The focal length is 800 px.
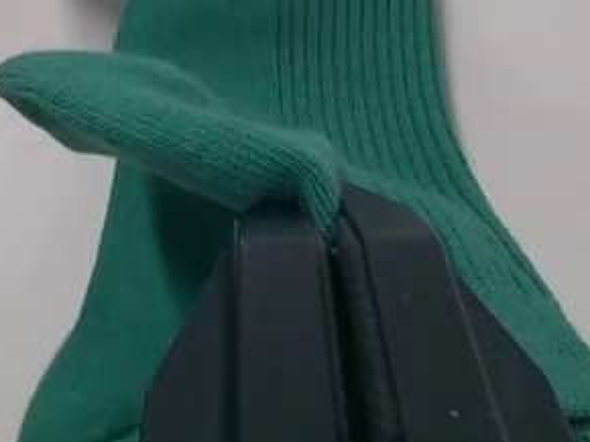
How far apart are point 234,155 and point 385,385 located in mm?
39

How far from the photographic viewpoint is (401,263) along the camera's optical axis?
2.84 inches

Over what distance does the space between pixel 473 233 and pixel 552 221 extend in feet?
0.077

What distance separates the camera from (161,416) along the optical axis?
0.064m

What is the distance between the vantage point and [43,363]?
16.1 cm

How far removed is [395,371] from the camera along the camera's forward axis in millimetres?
63

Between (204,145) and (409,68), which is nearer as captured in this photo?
(204,145)

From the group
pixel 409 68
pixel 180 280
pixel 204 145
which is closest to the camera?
pixel 204 145

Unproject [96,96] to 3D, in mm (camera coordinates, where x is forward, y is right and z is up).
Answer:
(105, -27, 17)

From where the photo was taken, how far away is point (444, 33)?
201mm

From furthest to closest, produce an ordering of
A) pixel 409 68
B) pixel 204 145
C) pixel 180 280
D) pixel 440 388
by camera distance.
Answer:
pixel 409 68 → pixel 180 280 → pixel 204 145 → pixel 440 388

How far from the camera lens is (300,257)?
7.3 cm

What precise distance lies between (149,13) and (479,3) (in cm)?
8.6

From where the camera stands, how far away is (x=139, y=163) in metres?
0.104

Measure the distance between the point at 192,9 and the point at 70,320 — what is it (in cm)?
7.8

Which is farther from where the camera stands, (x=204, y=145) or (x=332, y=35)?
(x=332, y=35)

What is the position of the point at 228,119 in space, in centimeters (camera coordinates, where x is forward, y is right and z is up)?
(9.9, -0.8, 1.3)

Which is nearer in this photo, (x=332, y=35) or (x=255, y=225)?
(x=255, y=225)

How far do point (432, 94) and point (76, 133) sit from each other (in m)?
0.091

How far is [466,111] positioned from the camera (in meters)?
0.186

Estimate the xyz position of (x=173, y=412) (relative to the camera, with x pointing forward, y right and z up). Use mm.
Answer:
(64, -10, -15)

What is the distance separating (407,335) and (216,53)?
12.8 centimetres

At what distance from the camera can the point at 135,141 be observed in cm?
10.2
